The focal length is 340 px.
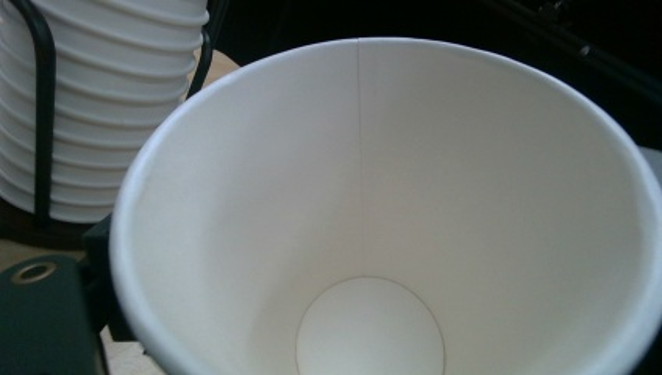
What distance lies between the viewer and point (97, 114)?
16.6cm

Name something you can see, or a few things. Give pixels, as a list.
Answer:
- cup (367, 194)

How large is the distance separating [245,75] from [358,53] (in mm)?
30

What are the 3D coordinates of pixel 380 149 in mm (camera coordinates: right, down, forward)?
(15, -12, 103)

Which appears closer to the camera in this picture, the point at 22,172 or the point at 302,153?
the point at 302,153

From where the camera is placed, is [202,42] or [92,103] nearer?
[92,103]

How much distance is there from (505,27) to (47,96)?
1.104 m

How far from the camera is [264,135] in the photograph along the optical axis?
9.2 centimetres

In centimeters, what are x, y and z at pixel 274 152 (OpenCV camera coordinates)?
(-1.6, -1.0, 9.6)

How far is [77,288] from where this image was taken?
0.199 ft

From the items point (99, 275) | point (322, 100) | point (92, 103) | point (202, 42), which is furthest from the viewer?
point (202, 42)

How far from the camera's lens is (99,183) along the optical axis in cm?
19.0

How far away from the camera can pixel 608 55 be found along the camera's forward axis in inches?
34.15

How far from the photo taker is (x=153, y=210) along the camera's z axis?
66 millimetres

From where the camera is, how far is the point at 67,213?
0.192 m

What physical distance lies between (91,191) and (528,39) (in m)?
1.109

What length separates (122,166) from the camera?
19.1 cm

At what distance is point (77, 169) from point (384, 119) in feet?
0.563
